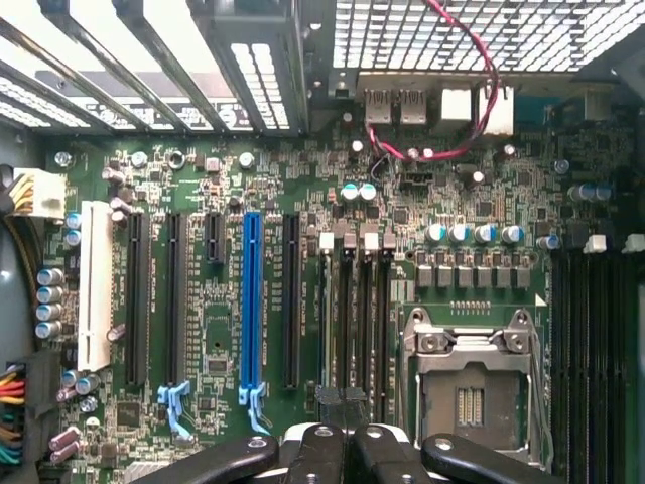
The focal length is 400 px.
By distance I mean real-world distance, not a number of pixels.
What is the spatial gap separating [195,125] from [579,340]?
9.23 inches

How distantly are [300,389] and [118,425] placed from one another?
0.10 m

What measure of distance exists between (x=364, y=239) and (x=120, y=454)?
0.17m

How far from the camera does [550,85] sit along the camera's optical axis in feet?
0.62

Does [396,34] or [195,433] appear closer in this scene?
[396,34]

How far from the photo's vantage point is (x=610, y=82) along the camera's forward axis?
18.5cm

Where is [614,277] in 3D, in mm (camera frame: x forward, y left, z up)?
(210, -157, -17)

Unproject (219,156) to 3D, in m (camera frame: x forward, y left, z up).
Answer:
(0.215, 0.056, 0.049)

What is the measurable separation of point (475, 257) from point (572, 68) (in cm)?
9.8

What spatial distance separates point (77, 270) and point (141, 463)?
10.8cm

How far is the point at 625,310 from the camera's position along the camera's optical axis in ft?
0.69

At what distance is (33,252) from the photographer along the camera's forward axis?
0.21 m

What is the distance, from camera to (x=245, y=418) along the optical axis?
21.2 cm

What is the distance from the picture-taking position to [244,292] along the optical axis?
8.13 inches

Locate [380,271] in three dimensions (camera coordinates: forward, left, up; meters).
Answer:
(0.211, -0.031, -0.013)

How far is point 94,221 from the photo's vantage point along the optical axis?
0.20 metres

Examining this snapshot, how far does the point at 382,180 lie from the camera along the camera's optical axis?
0.21 m

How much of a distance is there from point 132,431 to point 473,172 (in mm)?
227

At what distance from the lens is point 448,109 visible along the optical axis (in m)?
0.19

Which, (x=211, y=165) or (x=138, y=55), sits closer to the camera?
(x=138, y=55)

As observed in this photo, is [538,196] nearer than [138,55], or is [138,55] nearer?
[138,55]
